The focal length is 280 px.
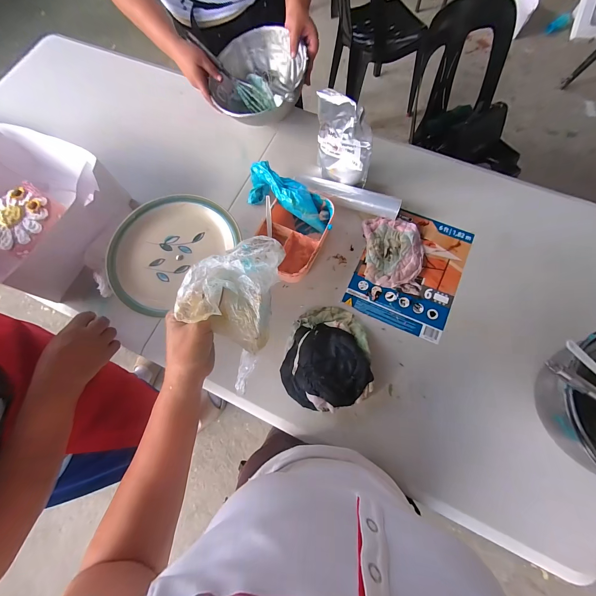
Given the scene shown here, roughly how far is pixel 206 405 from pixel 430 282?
1.075 metres

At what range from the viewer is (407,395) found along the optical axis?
0.559 metres

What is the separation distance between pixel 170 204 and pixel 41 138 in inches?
19.56

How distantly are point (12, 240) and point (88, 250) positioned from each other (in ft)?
0.502

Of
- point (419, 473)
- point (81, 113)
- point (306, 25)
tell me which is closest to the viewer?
point (419, 473)

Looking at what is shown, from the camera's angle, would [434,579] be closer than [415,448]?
Yes

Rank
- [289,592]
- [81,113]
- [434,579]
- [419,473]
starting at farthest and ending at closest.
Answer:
[81,113] > [419,473] > [434,579] > [289,592]

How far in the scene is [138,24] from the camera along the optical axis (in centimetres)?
65.3

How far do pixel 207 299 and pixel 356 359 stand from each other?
1.098 feet

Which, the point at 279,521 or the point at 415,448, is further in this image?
the point at 415,448

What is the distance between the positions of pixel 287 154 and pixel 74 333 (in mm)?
631

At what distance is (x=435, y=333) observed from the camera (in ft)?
1.938

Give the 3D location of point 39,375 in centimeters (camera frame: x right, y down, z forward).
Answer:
(-36.2, 10.9, 39.0)

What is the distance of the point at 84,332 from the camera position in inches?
16.78

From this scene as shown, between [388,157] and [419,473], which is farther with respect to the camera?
[388,157]

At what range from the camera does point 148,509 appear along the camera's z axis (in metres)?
0.284

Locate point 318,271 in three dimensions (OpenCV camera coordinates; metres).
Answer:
(0.048, -0.061, 0.645)

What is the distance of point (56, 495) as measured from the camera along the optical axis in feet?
1.955

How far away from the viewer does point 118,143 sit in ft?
3.623

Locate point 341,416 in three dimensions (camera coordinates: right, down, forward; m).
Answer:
(0.085, 0.232, 0.546)

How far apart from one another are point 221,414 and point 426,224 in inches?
45.64

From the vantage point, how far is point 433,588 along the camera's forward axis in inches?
7.20

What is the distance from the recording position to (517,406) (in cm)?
53.0
